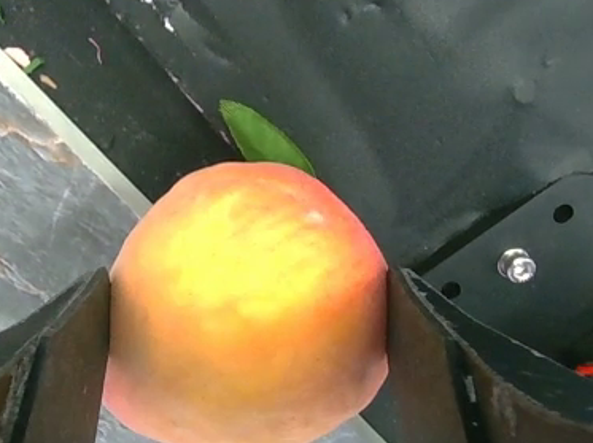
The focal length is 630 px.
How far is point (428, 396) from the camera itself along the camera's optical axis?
3.73 inches

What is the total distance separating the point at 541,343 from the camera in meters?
0.208

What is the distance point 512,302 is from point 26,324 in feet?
0.488

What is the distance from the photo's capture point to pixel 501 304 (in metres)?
0.200

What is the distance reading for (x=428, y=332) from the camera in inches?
4.13

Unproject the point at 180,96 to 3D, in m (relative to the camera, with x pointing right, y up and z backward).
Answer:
(-0.035, 0.038, -0.186)

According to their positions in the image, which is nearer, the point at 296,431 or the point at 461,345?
the point at 461,345

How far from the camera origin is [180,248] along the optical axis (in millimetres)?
126

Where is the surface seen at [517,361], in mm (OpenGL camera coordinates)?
(32, -20, -93)

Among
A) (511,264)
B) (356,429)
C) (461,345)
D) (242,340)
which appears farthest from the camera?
(356,429)

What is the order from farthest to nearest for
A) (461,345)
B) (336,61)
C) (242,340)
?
(336,61), (242,340), (461,345)

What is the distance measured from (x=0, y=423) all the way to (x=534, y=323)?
0.175m

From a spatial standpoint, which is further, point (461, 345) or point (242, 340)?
point (242, 340)

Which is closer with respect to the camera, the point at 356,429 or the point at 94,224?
the point at 94,224

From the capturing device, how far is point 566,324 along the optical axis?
0.206 meters

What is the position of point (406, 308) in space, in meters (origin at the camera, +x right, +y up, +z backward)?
(0.021, -0.017, -0.121)

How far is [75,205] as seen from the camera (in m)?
0.182

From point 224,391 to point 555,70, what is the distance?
12.8cm

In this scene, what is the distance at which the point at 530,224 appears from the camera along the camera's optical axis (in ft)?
0.621

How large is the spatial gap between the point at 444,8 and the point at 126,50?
0.090m

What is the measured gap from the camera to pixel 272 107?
6.92 inches

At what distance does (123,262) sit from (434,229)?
10.2 cm

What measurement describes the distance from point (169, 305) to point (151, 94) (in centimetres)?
8.2
